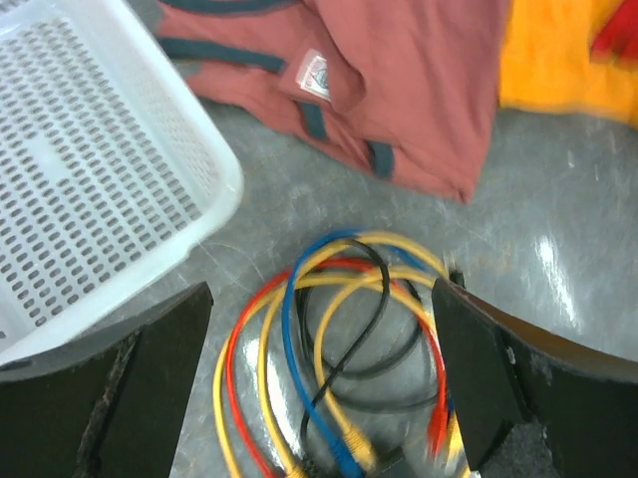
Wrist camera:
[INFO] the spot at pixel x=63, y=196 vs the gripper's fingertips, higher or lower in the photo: Higher
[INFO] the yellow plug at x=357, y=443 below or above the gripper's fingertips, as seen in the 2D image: Below
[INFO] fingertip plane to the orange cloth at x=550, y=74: 10.5 in
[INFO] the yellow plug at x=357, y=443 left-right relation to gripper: Right
